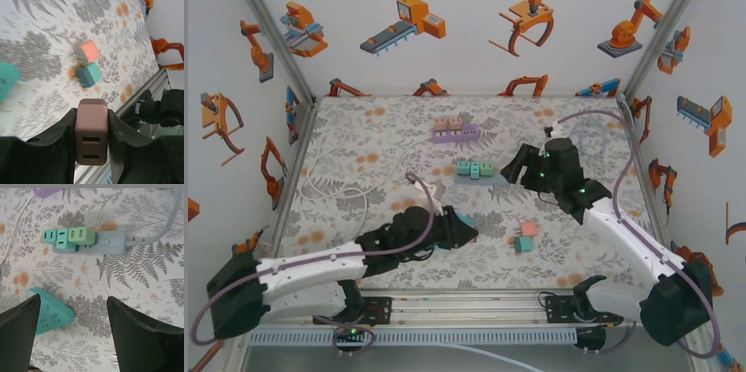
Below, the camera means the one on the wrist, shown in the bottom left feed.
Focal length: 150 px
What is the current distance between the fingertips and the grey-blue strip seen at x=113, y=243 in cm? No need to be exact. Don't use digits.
Seventeen centimetres.
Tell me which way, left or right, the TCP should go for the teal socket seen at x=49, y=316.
Left.
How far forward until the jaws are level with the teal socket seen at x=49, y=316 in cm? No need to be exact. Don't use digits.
Eight centimetres.
